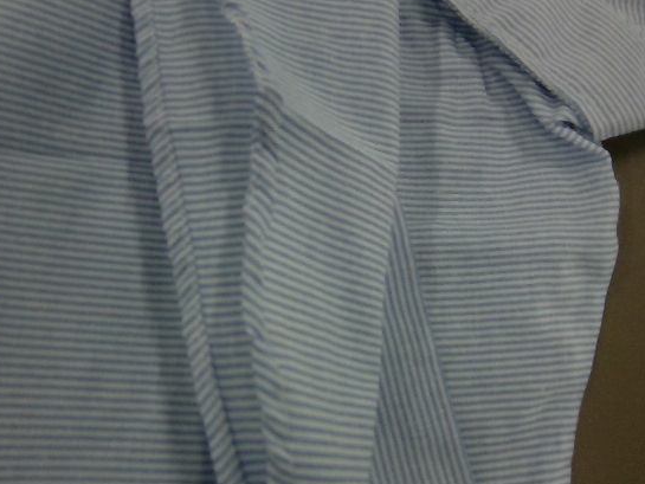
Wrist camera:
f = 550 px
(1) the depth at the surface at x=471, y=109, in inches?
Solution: 7.8in from the camera.
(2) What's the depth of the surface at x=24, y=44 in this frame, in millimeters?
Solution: That's 175mm.
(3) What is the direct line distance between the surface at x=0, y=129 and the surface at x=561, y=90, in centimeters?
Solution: They're about 19.4cm apart.
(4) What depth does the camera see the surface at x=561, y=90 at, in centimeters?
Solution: I'd estimate 20.3cm.
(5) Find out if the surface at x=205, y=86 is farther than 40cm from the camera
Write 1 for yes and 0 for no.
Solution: 0
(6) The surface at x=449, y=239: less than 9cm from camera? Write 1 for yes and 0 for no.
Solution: 0
